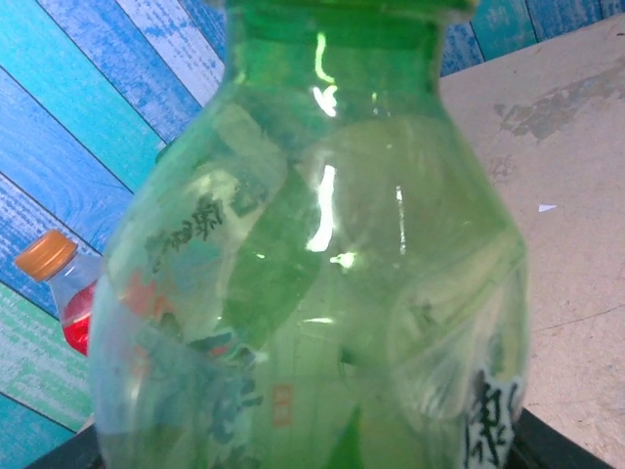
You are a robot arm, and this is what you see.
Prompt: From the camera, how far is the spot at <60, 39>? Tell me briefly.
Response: About 505 mm from the camera.

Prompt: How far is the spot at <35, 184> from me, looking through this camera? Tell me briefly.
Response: Somewhere near 479 mm.

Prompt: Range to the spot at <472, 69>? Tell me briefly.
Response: Approximately 588 mm.

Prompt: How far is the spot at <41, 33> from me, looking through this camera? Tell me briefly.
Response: Maybe 491 mm.

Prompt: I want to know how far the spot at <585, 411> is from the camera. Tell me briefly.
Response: Looks like 202 mm.

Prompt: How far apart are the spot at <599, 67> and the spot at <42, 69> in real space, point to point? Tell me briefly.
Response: About 670 mm.

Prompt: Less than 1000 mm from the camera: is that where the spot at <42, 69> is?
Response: yes

